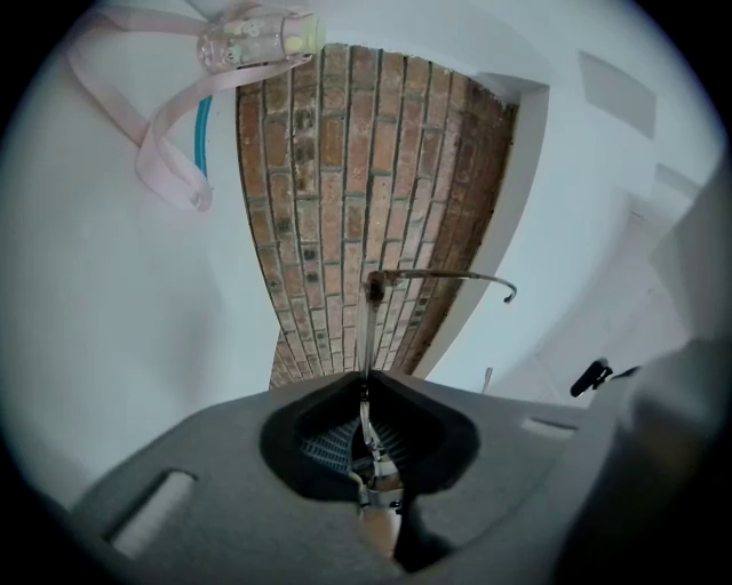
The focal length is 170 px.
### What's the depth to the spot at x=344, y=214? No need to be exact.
0.41m.

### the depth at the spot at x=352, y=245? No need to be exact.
0.47m.

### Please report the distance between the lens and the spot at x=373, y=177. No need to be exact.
0.37m.

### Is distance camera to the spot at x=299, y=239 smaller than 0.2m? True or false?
False.

